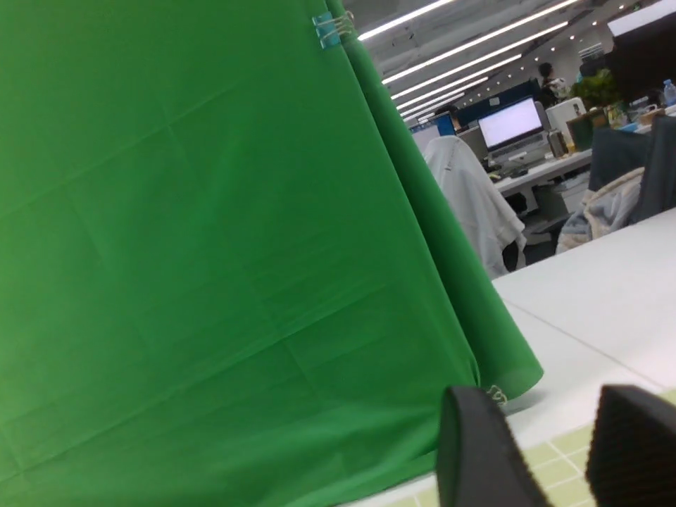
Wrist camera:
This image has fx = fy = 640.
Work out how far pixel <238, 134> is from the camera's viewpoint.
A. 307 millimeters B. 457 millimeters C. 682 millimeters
C
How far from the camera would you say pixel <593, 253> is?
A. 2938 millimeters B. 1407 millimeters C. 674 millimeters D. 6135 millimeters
B
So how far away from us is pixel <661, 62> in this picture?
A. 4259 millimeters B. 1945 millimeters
A
